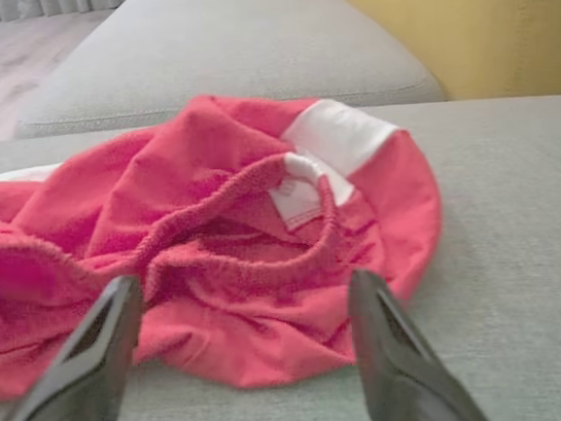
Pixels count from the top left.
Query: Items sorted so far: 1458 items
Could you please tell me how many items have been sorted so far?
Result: 1458 items
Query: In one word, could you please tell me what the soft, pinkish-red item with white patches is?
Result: Garment
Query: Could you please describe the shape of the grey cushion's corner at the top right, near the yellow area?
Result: The corner is rounded.
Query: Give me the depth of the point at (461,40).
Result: 66.2 cm.
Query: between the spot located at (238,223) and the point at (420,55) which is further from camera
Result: The point at (420,55).
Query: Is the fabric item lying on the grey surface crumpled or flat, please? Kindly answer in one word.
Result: Crumpled
